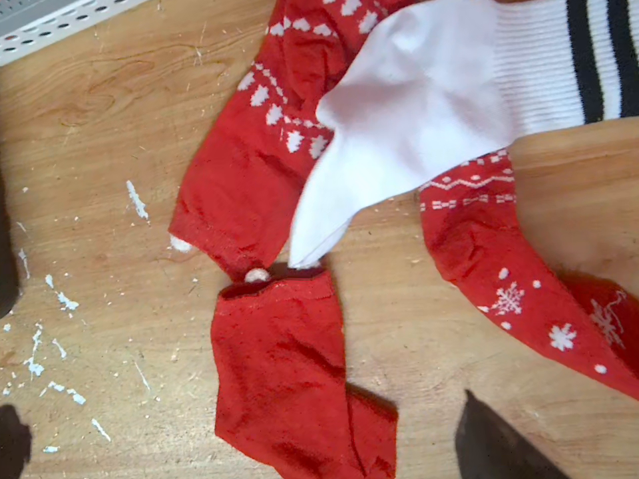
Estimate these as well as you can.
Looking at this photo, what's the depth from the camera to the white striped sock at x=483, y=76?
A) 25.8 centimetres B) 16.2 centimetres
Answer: A
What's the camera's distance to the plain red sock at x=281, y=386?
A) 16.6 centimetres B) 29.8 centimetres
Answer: B
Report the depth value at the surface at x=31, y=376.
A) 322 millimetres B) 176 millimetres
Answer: A
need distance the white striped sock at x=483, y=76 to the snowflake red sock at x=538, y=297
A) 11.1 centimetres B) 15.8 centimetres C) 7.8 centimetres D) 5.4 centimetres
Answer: A
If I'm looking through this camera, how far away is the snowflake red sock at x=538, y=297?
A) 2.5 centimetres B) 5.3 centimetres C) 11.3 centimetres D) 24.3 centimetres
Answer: D
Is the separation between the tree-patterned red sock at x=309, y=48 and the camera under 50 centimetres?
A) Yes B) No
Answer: A
